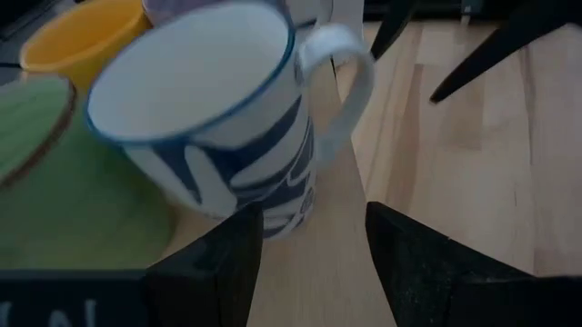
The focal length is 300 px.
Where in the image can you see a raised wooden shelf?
(336, 263)

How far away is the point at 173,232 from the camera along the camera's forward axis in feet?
0.64

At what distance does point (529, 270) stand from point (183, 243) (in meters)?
0.29

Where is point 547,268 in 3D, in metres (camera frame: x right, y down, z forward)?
(0.226, 0.091, 0.259)

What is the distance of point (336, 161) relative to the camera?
0.655 feet

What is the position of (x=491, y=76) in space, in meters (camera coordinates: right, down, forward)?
(0.269, -0.122, 0.395)

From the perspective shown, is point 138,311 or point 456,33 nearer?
point 138,311

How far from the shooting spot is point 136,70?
4.58 inches

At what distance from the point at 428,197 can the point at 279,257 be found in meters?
0.22

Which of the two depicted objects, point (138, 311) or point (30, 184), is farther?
point (30, 184)

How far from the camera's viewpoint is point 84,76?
16.8cm

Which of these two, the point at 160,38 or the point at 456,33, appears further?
the point at 456,33

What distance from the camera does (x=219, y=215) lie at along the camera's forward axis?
127mm

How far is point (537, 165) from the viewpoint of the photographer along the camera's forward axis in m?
0.31

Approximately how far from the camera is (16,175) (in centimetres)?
10.2

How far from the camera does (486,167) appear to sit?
32.5 centimetres

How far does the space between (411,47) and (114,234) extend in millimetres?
483
